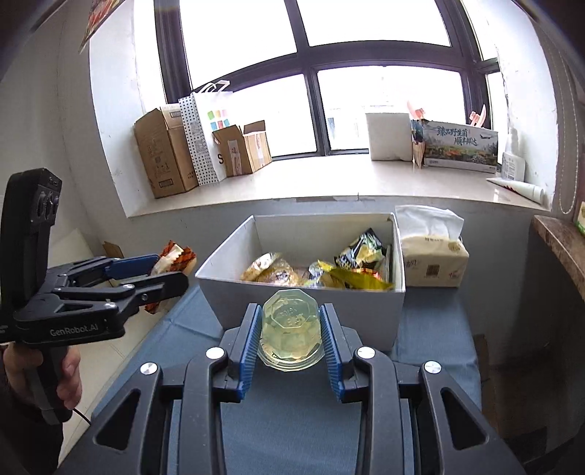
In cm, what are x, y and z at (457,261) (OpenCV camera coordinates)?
(29.1, 1.4, 30.6)

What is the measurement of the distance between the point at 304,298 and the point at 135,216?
2.989 feet

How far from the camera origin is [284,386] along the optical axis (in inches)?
10.53

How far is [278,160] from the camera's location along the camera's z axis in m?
1.009

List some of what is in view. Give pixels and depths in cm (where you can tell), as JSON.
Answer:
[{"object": "tissue pack", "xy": [431, 259], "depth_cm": 32.4}, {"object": "clear jelly cup", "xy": [291, 331]}]

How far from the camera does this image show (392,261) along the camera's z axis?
1.153 feet

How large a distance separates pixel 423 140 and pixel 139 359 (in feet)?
3.068

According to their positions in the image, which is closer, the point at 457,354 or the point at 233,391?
the point at 233,391

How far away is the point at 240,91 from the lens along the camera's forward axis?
2.910 ft

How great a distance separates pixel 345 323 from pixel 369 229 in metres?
0.198

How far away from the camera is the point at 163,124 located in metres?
0.677

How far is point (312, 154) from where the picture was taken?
37.81 inches

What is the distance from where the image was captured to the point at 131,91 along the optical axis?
25.42 inches

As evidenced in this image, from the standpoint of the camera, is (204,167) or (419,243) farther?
(204,167)

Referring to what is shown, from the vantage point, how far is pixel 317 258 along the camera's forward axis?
0.466m

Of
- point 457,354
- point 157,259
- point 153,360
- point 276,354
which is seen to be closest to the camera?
point 276,354

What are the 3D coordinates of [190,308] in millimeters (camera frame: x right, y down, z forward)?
(-207, 117, 434)

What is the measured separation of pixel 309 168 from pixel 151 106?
2.920 feet
